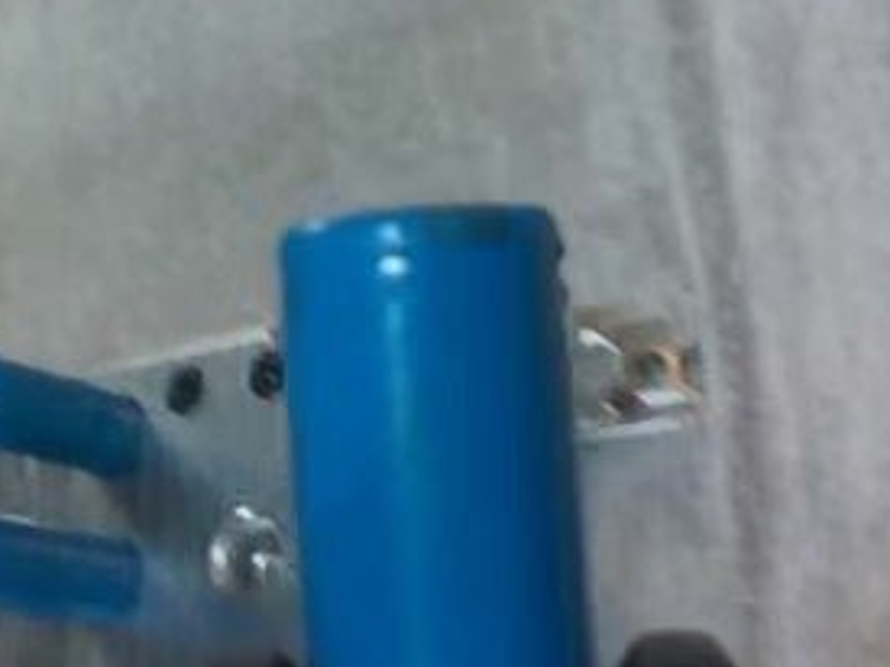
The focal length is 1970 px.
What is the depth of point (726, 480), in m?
0.403
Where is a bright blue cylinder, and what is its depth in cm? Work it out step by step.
Position in the image: (422, 574)
Edge pixels: (298, 581), (582, 560)
Size in the image = √((582 - 298)² + (581 - 560)²) = 285 px
True size ≈ 1.5 cm
Depth = focal length · true size / size in the image = 1970 · 1.5 / 285 = 10.4 cm
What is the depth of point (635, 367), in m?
0.408
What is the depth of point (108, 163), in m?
0.525
